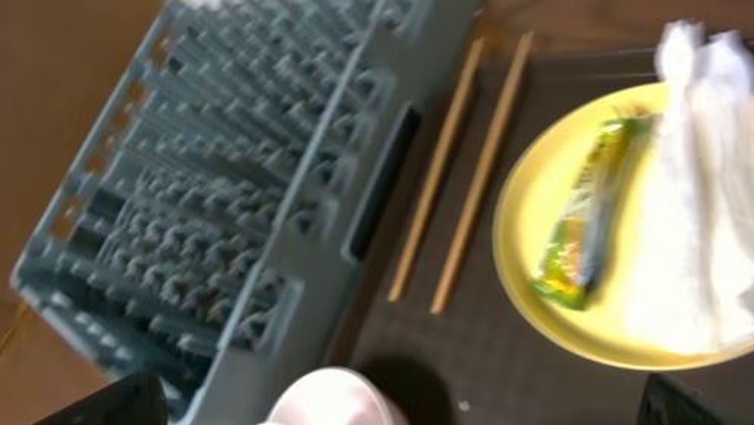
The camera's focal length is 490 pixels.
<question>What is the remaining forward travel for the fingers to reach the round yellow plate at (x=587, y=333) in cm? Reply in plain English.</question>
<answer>Looking down the gripper's axis, the fingertips are behind the round yellow plate at (x=587, y=333) by 17.4 cm.</answer>
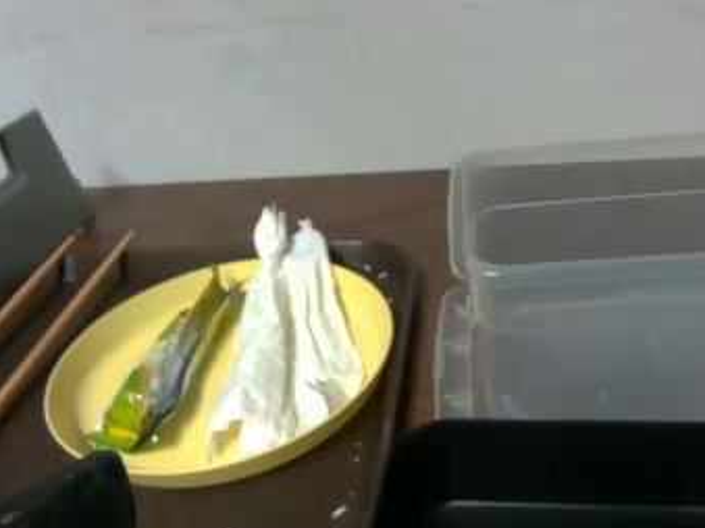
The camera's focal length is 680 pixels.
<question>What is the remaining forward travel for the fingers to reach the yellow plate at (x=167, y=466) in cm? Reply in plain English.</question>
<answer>Looking down the gripper's axis, the fingertips are behind the yellow plate at (x=167, y=466) by 17.9 cm.</answer>
